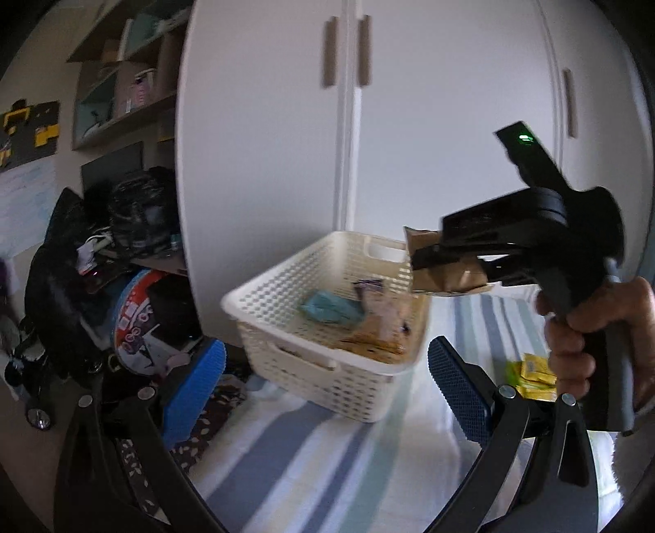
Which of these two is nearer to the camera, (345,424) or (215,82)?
(345,424)

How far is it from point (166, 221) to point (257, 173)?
0.571m

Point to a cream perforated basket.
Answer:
(286, 323)

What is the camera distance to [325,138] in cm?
45.0

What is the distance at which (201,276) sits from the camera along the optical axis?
2.250 feet

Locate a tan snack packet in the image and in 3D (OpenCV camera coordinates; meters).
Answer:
(444, 279), at (0.096, 0.008, 0.189)

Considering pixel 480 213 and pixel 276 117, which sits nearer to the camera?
pixel 480 213

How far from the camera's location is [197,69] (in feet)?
1.422

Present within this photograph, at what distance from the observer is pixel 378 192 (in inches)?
18.44

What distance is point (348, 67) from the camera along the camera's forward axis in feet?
1.217

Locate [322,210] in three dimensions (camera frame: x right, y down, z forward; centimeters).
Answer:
(-0.6, -12.2, 51.2)

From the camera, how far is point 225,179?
541mm

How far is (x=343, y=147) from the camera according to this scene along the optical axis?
1.470 ft

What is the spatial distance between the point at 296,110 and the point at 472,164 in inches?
14.27

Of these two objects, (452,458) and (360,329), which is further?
(360,329)

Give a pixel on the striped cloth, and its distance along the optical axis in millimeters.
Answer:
(286, 463), 148 millimeters

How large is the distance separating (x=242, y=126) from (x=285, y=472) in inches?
23.48

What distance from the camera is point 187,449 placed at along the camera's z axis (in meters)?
0.475

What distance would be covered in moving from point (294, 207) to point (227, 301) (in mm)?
324

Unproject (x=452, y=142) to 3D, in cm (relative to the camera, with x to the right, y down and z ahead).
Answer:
(23.9, -23.8, 38.6)
